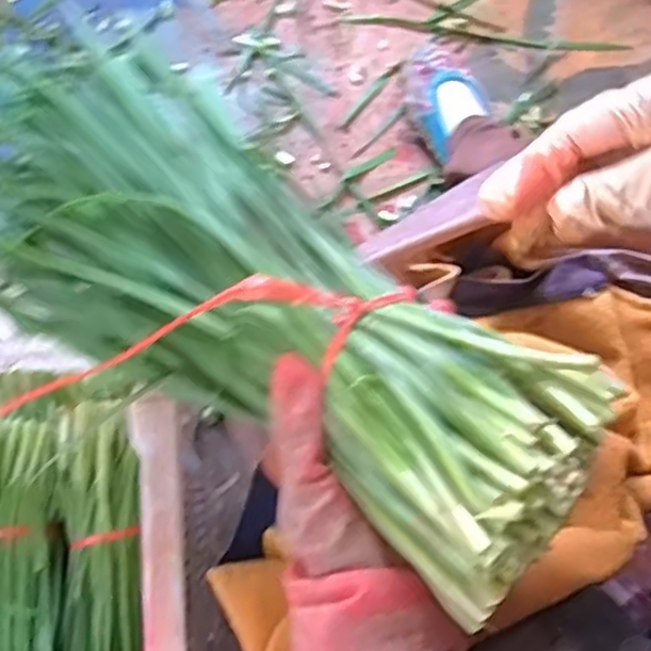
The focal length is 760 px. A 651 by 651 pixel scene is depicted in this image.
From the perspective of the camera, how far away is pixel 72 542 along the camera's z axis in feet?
1.915

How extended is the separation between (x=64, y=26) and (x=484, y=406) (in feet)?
2.869

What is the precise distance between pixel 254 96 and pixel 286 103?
4.1cm

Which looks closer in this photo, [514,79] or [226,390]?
[226,390]

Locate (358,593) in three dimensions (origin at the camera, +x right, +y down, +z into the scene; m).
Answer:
(0.013, 0.107, 0.309)

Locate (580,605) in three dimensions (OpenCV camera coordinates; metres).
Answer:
(0.124, 0.136, 0.373)

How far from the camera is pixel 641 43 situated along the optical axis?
0.935 metres

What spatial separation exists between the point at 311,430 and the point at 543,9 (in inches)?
33.20

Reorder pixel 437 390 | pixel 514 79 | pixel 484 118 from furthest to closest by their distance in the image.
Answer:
pixel 514 79, pixel 484 118, pixel 437 390

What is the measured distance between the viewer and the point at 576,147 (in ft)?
0.990

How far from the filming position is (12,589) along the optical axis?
1.867ft

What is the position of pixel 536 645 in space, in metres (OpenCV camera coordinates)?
(0.101, 0.153, 0.369)

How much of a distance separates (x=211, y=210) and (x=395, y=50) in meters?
0.705

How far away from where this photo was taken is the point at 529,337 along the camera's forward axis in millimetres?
478

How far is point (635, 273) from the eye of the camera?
0.472 meters

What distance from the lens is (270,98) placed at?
93.4cm

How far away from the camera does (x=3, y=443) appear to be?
605mm

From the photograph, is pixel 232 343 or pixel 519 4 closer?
pixel 232 343

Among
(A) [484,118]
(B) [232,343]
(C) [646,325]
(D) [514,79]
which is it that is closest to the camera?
(B) [232,343]

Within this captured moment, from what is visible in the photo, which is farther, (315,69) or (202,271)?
(315,69)

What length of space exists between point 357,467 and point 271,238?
108 millimetres

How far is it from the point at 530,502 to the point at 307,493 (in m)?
0.091

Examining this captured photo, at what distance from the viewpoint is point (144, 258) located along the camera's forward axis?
361mm
